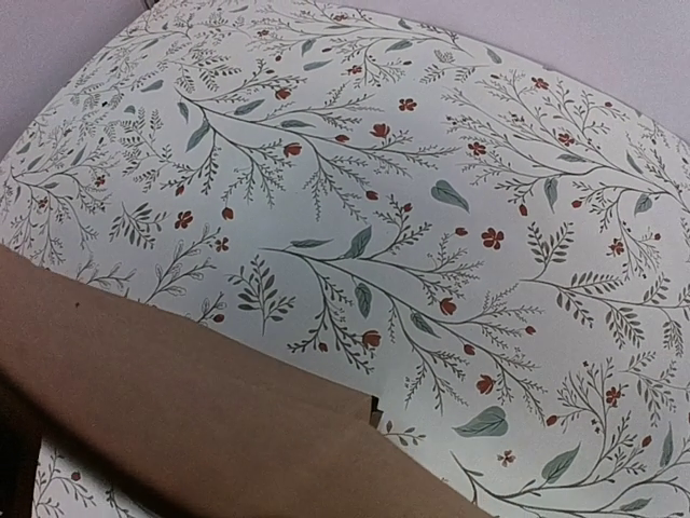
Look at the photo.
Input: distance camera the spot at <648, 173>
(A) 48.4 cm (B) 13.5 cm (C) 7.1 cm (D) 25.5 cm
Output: (D)
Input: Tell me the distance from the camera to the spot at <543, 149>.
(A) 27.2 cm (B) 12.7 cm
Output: (A)
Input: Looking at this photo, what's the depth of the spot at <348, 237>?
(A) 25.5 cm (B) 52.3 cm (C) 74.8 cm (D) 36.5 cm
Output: (A)
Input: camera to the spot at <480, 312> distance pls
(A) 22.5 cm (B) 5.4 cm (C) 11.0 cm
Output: (A)
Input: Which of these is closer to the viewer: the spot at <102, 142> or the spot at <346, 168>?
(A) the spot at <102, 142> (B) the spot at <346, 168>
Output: (B)
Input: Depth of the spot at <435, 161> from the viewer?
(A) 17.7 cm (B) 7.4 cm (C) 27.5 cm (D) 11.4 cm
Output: (C)
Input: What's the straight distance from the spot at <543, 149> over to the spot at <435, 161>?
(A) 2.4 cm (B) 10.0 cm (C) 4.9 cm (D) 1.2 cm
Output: (B)
